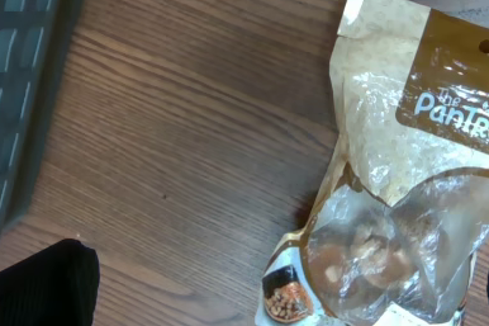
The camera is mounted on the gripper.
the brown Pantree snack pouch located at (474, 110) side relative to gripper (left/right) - right
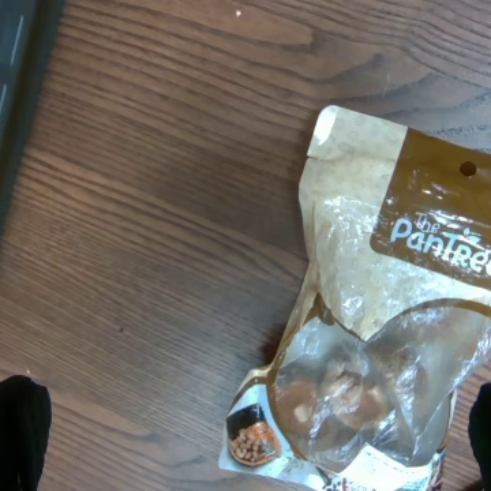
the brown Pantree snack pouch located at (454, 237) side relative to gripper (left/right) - right
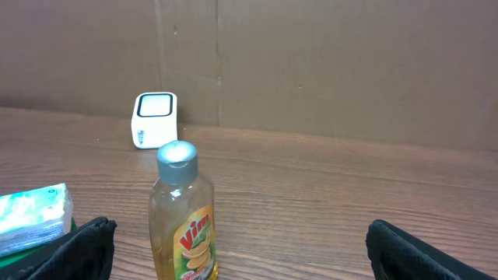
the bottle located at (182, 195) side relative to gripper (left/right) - left
